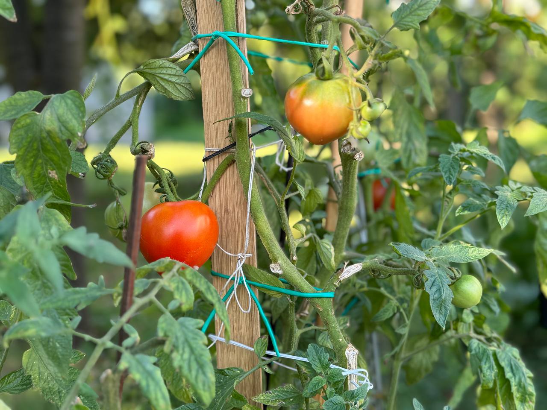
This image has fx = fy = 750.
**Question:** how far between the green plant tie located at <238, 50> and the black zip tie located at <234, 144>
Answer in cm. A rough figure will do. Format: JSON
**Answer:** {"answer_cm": 9}

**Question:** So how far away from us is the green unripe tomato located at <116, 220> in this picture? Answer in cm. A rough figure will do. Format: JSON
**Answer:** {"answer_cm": 73}

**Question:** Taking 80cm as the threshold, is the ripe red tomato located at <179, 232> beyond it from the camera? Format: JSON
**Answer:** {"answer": false}

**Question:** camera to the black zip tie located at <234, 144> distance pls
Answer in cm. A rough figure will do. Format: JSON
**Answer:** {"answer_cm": 71}

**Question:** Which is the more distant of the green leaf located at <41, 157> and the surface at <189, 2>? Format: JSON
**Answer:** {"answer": "surface at <189, 2>"}

